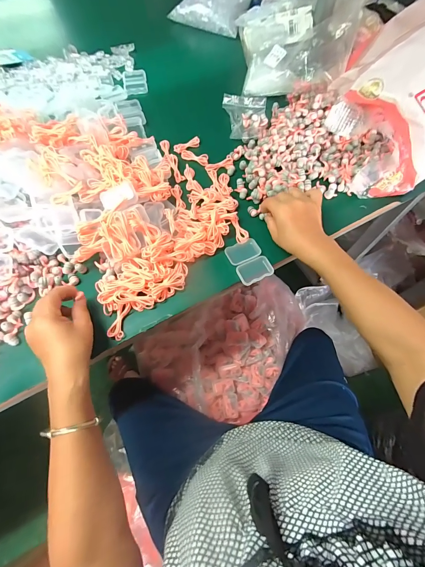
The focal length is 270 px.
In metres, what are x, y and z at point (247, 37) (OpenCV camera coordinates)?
(0.084, -0.597, 0.644)

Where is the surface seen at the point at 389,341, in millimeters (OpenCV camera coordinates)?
(225, 73, 338)

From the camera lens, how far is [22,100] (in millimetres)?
570

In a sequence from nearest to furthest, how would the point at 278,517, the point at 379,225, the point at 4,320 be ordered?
the point at 278,517 → the point at 4,320 → the point at 379,225

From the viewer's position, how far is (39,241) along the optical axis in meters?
0.43

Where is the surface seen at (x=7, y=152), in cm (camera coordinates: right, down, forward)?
(-32.8, -20.9, 42.5)

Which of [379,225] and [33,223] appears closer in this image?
[33,223]

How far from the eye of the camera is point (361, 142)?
54.3 centimetres

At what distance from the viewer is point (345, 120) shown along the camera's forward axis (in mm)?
524

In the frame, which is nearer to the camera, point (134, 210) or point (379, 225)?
point (134, 210)

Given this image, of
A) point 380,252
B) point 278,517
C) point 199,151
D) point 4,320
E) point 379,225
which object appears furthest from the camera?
point 380,252

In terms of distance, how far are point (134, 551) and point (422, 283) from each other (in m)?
0.84

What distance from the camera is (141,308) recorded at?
404mm

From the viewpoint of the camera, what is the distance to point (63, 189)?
42.2 cm

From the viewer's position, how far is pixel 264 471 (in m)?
0.32

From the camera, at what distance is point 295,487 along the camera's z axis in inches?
11.11

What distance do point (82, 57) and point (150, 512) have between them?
98.5 cm

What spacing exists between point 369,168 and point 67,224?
1.739 ft

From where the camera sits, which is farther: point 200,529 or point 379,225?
point 379,225

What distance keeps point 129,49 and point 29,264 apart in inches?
25.83

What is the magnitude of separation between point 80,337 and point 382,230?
0.77m

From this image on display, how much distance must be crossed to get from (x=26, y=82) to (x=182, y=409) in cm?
81.6

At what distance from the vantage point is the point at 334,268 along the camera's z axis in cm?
37.1
